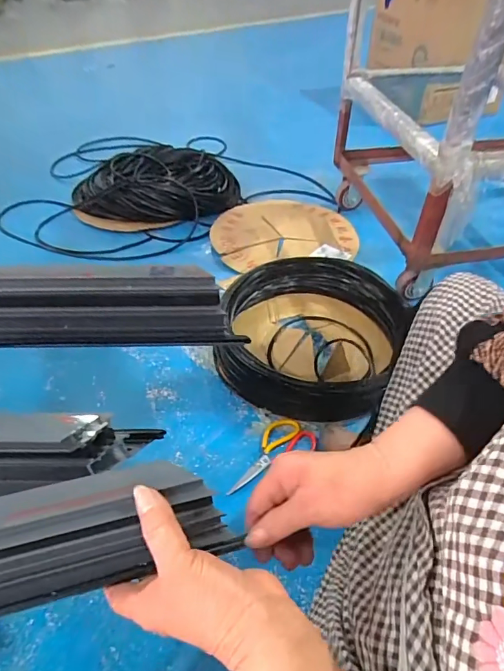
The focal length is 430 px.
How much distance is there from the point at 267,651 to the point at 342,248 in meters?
1.298

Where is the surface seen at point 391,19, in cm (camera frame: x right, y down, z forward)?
(61.8, -136.4, 213.2)

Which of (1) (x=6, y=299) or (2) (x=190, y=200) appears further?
(2) (x=190, y=200)

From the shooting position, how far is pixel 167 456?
0.849m

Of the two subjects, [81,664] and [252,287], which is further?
[252,287]

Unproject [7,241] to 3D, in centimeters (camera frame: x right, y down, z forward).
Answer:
(-77.4, -28.2, 143.7)

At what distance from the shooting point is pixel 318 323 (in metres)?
1.130

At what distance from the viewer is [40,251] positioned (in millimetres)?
1402

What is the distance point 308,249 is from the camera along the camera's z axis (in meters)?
1.418

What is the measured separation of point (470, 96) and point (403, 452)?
813mm

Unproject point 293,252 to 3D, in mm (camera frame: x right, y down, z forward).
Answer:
(132, -245, 1401)

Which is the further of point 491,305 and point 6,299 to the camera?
point 491,305

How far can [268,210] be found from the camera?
1557 mm

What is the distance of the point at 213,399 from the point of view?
0.974 meters

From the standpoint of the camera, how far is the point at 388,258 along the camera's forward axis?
1.320 metres

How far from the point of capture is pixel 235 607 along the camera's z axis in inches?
8.56

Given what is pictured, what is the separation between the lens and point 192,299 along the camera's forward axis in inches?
17.79

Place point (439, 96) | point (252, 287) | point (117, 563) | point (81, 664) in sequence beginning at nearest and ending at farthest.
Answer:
1. point (117, 563)
2. point (81, 664)
3. point (252, 287)
4. point (439, 96)

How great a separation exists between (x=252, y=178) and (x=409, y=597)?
162.8 centimetres

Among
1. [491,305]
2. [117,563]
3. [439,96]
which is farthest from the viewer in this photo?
[439,96]

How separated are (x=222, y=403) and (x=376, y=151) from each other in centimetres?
106.6

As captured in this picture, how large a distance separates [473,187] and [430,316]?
1.760 ft

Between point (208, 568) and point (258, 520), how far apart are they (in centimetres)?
7.5
